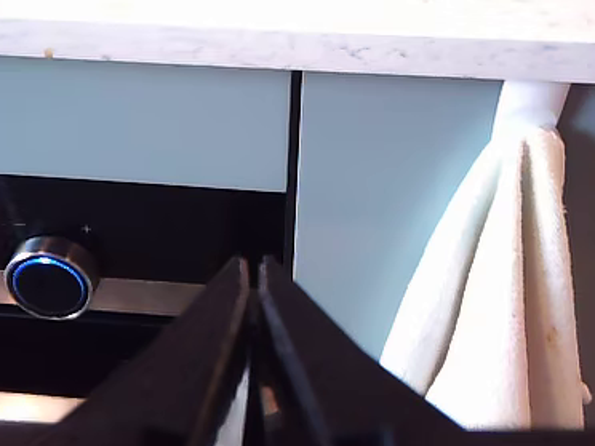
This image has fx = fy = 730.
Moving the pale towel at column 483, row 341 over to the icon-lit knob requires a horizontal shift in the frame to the left.
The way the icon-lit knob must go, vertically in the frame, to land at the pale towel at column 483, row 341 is down.
